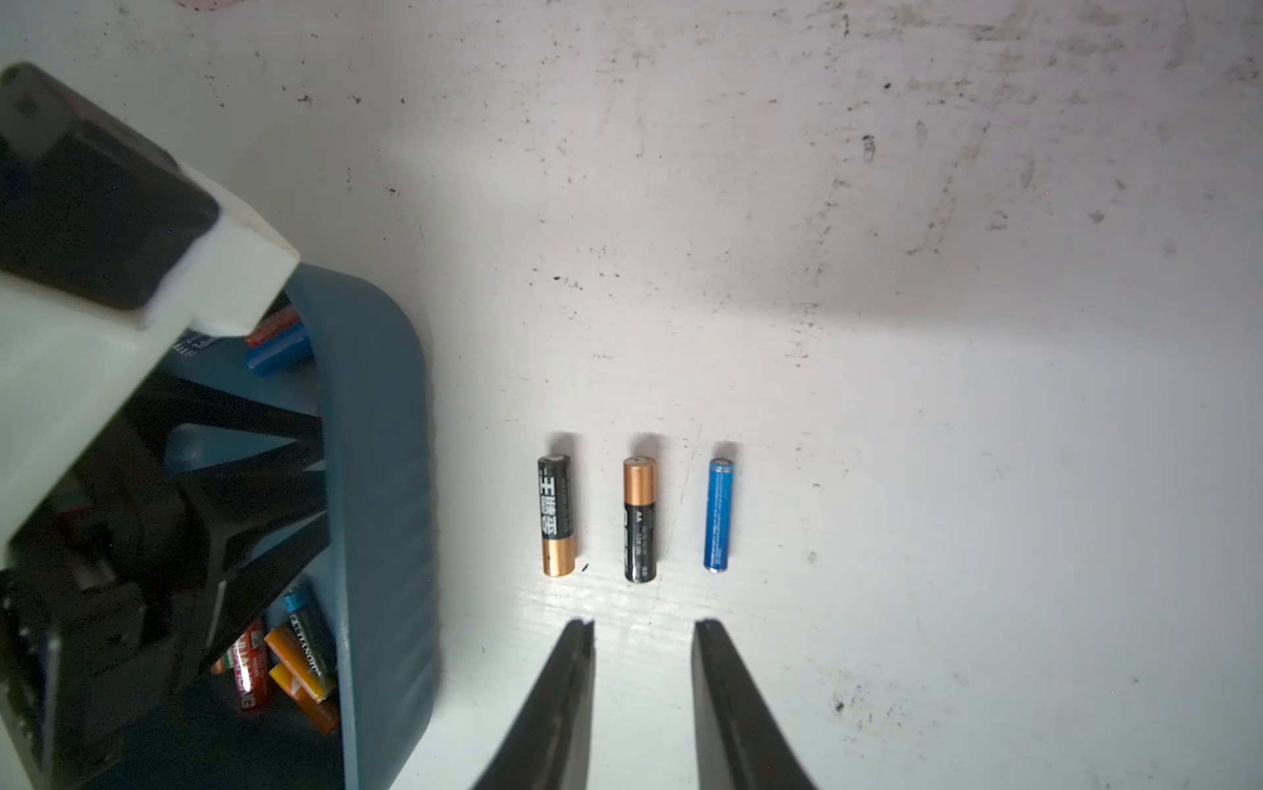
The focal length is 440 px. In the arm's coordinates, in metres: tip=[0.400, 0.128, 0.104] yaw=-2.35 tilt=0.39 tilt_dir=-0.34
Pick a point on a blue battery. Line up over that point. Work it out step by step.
Blue battery: at (721, 467)
Where the gripper would land: (674, 493)
Offset right in the picture ≈ 0.018 m
Offset up in the picture ≈ 0.014 m
Picture right, in the arm's axes = (cos(yaw), sin(yaw)) = (cos(-2.35), sin(-2.35)) = (-0.703, -0.711)
Picture up, in the arm's axes = (-sin(yaw), cos(yaw)) = (0.711, -0.703)
Move = offset right · picture right + offset up · picture up = 0.018 · (-0.703, -0.711) + 0.014 · (0.711, -0.703) = (-0.003, -0.023) m
Goal = tip + move = (0.400, 0.128) + (-0.003, -0.023) = (0.397, 0.105) m
Length of the move = √((-0.003)² + (-0.023)²) = 0.023 m
Lined up before moving (within 0.02 m)? 0.023 ≥ 0.02, so no
